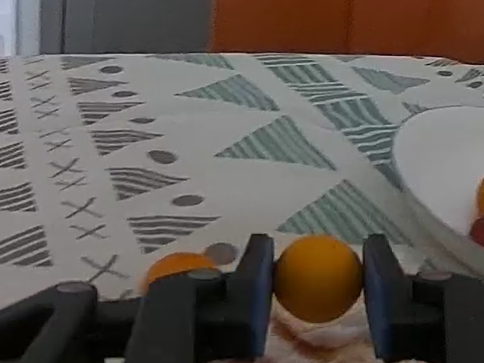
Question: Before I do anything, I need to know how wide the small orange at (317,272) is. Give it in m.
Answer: 0.020 m

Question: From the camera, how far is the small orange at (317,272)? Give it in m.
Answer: About 0.130 m.

